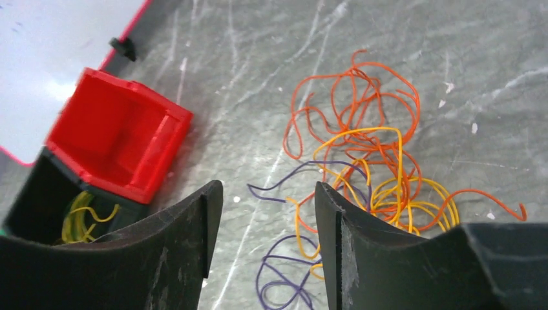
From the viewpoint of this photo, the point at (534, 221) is 7.4 inches away.
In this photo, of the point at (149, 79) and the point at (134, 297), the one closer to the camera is the point at (134, 297).
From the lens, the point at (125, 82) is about 12.7 inches away.
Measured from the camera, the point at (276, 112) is 12.2 inches away.
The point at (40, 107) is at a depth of 18.9 inches.
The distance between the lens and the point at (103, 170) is 14.2 inches.
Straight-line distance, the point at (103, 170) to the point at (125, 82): 4.7 inches.
